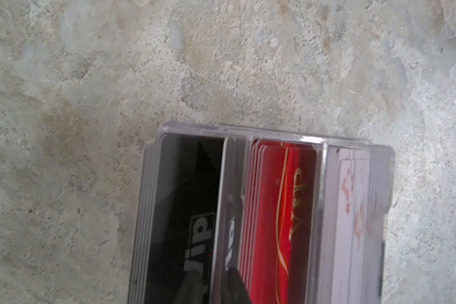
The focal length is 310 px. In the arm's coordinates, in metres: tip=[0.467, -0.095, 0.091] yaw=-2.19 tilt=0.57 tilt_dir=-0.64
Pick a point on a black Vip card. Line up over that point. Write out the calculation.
Black Vip card: pixel (185, 246)
Spot straight below the gripper: (207, 271)
Error right in the image ≈ -0.007 m
Error up in the image ≈ 0.007 m
Image right, in the arm's axes = (cos(yaw), sin(yaw)) = (cos(-2.19), sin(-2.19)) = (-0.580, -0.814)
Image up, in the arm's axes = (-sin(yaw), cos(yaw)) = (0.814, -0.580)
Move = error right × image right + error up × image up = -0.007 × (-0.580, -0.814) + 0.007 × (0.814, -0.580) = (0.010, 0.002) m
Target = tip + move = (0.467, -0.095) + (0.010, 0.002) = (0.477, -0.093) m
Distance to move = √(0.010² + 0.002²) = 0.010 m
Already lined up (within 0.02 m)? 0.010 < 0.02, so yes
